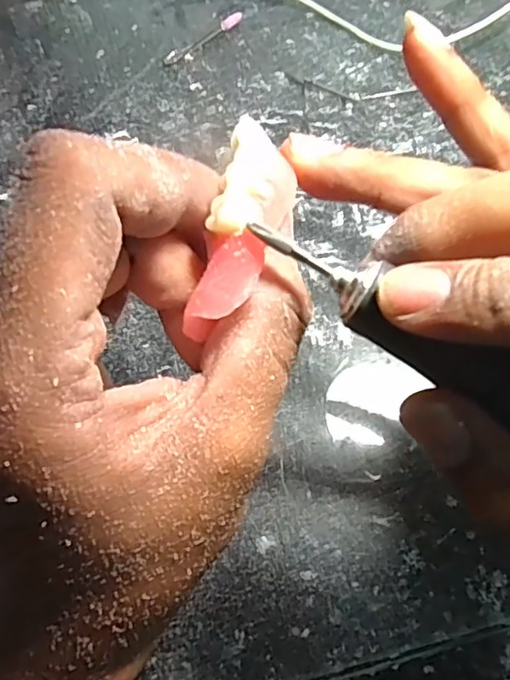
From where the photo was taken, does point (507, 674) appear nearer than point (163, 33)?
Yes

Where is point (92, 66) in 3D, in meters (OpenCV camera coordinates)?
(-0.102, -0.172, 0.355)

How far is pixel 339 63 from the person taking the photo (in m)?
0.35

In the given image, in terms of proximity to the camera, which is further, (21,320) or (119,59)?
(119,59)

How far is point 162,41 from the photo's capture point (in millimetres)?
362

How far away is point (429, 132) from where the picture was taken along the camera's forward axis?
0.32 meters

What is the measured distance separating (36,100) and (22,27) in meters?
0.07

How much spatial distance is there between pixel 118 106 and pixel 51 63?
0.06 metres

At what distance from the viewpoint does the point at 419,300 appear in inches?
4.10

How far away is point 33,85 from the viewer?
0.35 metres

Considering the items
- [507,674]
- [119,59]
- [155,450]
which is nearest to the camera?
[155,450]

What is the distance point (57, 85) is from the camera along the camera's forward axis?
1.144 ft

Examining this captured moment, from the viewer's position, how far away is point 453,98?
0.480 feet

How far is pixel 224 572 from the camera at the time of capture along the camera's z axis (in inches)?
8.79

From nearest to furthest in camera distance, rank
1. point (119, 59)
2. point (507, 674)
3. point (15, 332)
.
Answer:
point (15, 332) < point (507, 674) < point (119, 59)

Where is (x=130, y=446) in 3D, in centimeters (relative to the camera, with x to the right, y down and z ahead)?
(-2.5, 2.1, 11.1)

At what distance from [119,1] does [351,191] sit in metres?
0.33

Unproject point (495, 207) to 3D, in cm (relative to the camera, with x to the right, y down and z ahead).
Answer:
(4.7, -2.6, 10.8)

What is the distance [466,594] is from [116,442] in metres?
0.17

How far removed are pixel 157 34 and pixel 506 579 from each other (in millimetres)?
367

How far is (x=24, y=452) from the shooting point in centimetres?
9.6

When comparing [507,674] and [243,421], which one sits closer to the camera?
[243,421]

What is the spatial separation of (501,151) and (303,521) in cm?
15.8
